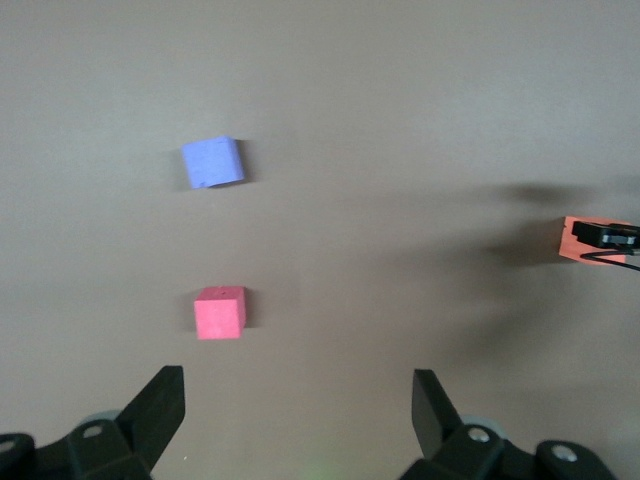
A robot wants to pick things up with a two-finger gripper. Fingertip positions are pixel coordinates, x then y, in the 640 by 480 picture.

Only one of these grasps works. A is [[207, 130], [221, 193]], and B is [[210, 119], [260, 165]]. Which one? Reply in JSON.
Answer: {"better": "A", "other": "slips"}

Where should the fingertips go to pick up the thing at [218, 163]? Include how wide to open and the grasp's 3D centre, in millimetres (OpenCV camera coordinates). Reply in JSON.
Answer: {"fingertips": [[191, 139], [239, 186]], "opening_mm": 90, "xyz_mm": [-149, -112, 536]}

